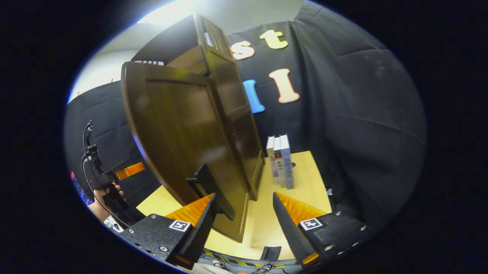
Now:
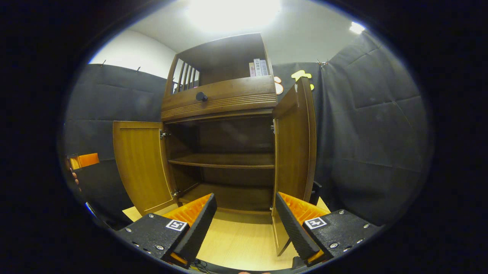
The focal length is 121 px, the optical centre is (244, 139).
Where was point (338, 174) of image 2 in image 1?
[334, 134]
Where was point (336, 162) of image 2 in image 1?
[329, 120]
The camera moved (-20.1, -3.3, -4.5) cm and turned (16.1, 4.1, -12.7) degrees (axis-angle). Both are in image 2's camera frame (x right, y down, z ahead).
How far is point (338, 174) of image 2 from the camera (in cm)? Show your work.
In image 1: (334, 134)
Lens distortion: too large to triangulate
Depth by eye ≈ 68.2 cm
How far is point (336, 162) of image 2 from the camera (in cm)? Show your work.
In image 1: (329, 120)
Lens distortion: too large to triangulate
Depth by eye ≈ 73.7 cm
